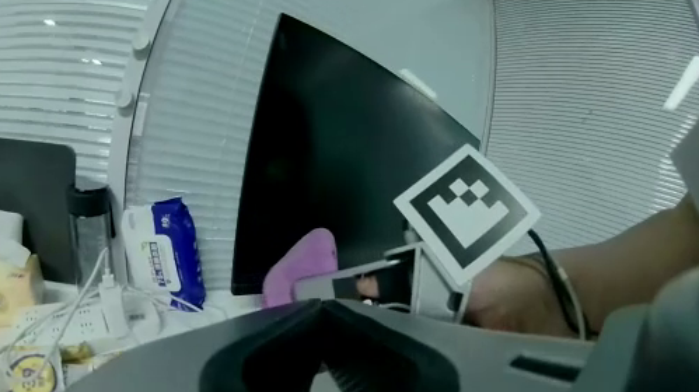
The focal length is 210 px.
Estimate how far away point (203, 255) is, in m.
0.378
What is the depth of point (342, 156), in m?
0.297
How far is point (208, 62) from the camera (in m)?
0.309
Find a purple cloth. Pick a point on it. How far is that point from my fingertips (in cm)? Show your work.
Where the fingertips would meet: pixel (340, 297), depth ~ 11.0 cm
Purple cloth: pixel (313, 256), depth ~ 20.4 cm
Ahead = object depth - fingertip depth = 20.4 - 11.0 = 9.4 cm
Right of the fingertips ~ -2.0 cm
Down from the fingertips ~ 0.3 cm
Straight-line distance = sqrt(ahead**2 + right**2 + down**2) = sqrt(9.4**2 + (-2.0)**2 + 0.3**2) = 9.6 cm
